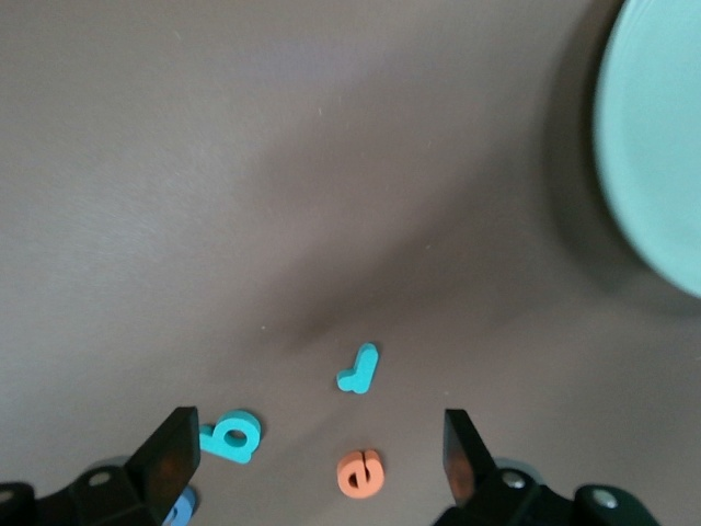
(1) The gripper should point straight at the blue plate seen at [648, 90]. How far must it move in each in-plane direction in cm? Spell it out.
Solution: fifteen centimetres to the right, then fourteen centimetres up
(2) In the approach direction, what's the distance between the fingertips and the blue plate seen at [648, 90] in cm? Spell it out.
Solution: five centimetres
